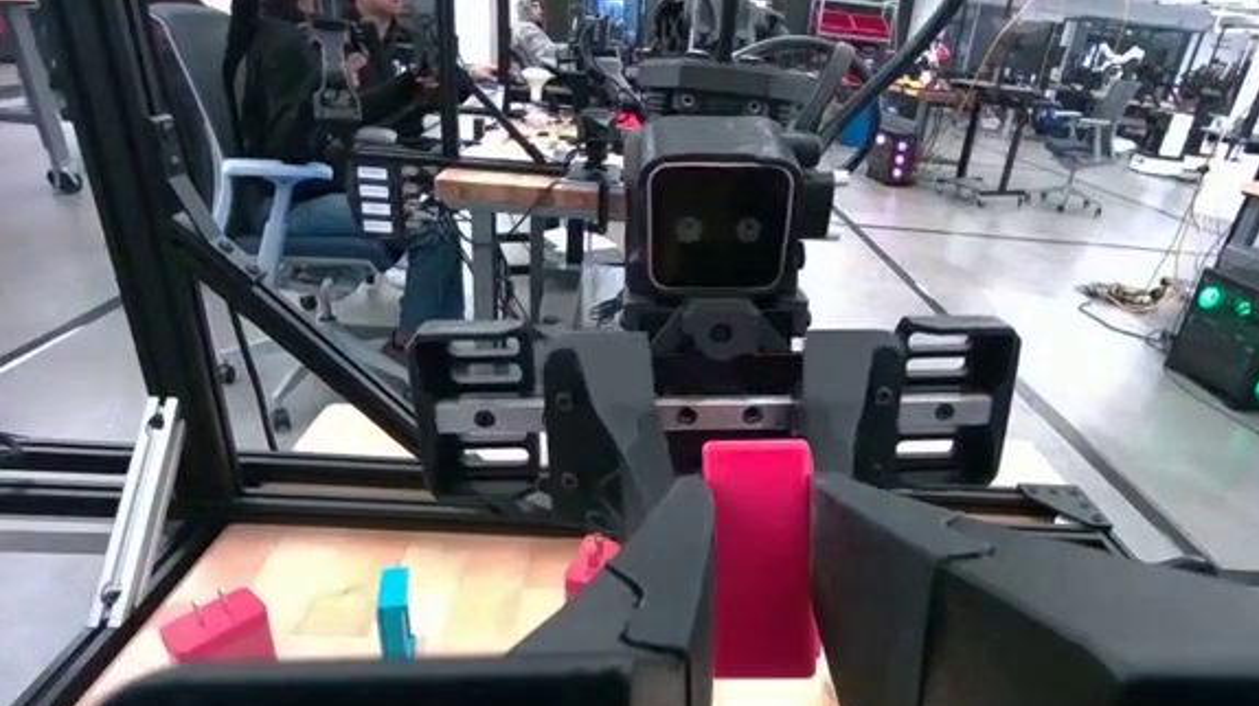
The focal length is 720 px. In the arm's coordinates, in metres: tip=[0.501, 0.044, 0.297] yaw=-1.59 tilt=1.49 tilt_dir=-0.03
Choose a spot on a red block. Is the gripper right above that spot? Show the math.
Red block: pixel (757, 472)
Where the gripper would land: (767, 510)
Gap right in the image ≈ -0.003 m
Gap up in the image ≈ -0.003 m
Image right, in the arm's axes = (cos(yaw), sin(yaw)) = (cos(-1.59), sin(-1.59)) = (-0.019, -1.000)
Image up, in the arm's axes = (-sin(yaw), cos(yaw)) = (1.000, -0.019)
Move = gap right × image right + gap up × image up = -0.003 × (-0.019, -1.000) + (-0.003) × (1.000, -0.019) = (-0.003, 0.003) m
New position = tip + move = (0.501, 0.044) + (-0.003, 0.003) = (0.498, 0.047) m
Length of the move = √((-0.003)² + 0.003²) = 0.004 m
Lined up (within 0.02 m)? 0.004 < 0.02, so yes
